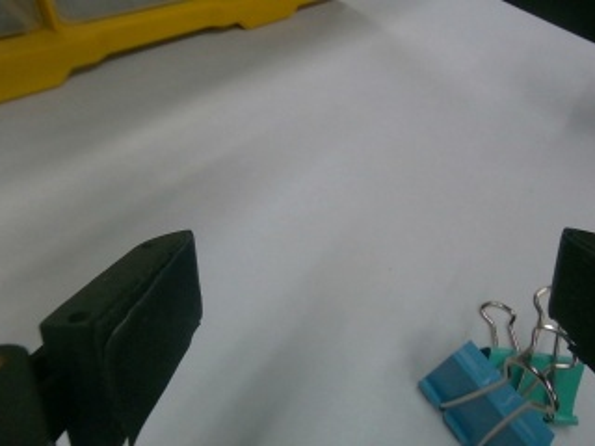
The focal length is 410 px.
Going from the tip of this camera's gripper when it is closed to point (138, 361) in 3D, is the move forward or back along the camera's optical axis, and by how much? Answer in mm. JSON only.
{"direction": "back", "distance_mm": 42}

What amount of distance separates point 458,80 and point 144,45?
240 millimetres

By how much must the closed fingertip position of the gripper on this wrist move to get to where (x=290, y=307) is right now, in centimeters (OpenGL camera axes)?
(-2.3, -2.9, -6.3)

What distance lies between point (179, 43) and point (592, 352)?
0.300m

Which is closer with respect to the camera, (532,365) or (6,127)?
(532,365)

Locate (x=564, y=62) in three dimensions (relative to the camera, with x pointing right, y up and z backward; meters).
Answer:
(0.269, 0.162, -0.381)

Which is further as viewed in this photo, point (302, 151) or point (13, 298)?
point (302, 151)

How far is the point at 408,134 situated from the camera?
0.265 meters

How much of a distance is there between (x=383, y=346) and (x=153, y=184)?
5.32 inches

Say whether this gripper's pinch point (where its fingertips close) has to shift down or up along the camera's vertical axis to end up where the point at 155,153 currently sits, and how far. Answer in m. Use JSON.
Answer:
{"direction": "up", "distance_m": 0.045}

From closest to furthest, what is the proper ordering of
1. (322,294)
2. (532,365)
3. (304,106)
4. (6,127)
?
(532,365), (322,294), (6,127), (304,106)

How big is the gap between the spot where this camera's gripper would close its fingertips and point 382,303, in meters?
0.078

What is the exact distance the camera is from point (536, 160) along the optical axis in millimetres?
270

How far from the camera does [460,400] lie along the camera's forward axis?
143 millimetres

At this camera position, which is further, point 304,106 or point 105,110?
point 304,106

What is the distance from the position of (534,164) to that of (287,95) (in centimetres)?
17.7

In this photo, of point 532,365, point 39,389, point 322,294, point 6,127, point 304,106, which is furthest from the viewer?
point 304,106

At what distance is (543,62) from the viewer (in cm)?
37.1

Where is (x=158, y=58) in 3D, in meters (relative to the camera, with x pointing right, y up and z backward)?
(-0.091, 0.109, -0.276)

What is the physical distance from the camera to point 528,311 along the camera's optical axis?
0.190m

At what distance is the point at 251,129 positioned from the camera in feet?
0.805

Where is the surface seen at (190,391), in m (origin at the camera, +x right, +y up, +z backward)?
(-0.038, -0.061, -0.149)

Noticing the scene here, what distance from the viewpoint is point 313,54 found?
312 millimetres

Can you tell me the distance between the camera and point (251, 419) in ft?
0.477

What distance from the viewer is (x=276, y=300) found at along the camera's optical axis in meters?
0.176

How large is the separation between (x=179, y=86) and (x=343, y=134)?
0.107m

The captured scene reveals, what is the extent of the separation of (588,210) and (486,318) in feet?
0.421
